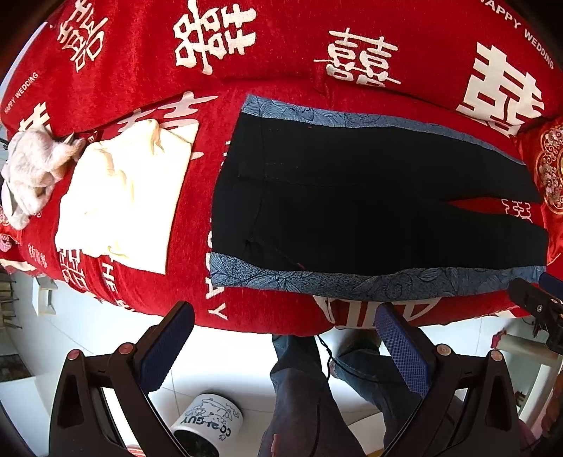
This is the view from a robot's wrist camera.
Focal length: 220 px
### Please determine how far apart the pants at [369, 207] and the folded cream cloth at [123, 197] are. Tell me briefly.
454 mm or so.

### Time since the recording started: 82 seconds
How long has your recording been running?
It has been running for 82 seconds.

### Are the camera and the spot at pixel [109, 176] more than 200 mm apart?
Yes.

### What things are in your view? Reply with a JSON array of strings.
["red bed cover with white characters", "black pants with patterned edging", "folded cream cloth", "fluffy pale plush item", "white bucket with dark writing", "person's legs", "black gripper parts", "white tiled floor"]

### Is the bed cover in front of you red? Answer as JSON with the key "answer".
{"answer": "yes"}

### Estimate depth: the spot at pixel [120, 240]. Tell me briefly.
Estimated at 334 mm.

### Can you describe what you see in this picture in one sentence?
A pair of black pants with patterned grey-blue edging lies on a bed with a red cover printed with white characters, beside a folded cream cloth, while a person's legs and dark gripper parts show at the bottom.

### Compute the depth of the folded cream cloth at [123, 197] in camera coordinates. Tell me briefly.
About 349 mm.

